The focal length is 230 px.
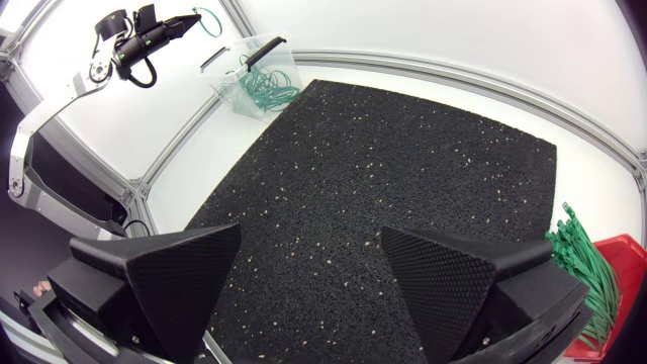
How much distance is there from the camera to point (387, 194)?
33.1cm

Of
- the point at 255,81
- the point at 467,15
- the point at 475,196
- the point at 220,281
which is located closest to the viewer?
the point at 220,281

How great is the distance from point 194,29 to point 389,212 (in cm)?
81.5

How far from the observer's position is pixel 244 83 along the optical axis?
0.462 meters

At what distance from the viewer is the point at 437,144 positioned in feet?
1.132

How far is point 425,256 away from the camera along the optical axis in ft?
0.253

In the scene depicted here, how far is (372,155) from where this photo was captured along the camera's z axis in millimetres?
383

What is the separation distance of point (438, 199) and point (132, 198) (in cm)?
83.9

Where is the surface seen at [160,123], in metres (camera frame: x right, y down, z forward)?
(-0.533, -0.162, 0.657)

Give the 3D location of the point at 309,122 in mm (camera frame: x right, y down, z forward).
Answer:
(-9, -103, 491)

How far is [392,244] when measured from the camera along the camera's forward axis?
0.354ft

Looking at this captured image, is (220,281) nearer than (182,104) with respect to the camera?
Yes

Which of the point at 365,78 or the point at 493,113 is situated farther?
the point at 365,78

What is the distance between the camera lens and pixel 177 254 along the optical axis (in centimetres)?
6.5

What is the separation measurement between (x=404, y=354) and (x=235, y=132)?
2.036 feet

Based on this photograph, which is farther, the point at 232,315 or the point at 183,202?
the point at 183,202

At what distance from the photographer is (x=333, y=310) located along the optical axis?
0.262 metres

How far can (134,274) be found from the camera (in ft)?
0.148

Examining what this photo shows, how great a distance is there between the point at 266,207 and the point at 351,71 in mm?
423

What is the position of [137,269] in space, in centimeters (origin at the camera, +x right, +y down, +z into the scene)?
(-5.0, 2.8, 4.7)

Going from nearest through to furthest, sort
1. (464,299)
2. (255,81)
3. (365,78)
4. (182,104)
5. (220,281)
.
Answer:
(464,299), (220,281), (255,81), (365,78), (182,104)

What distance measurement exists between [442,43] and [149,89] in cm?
84.8

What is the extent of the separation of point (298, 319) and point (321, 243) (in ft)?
0.387
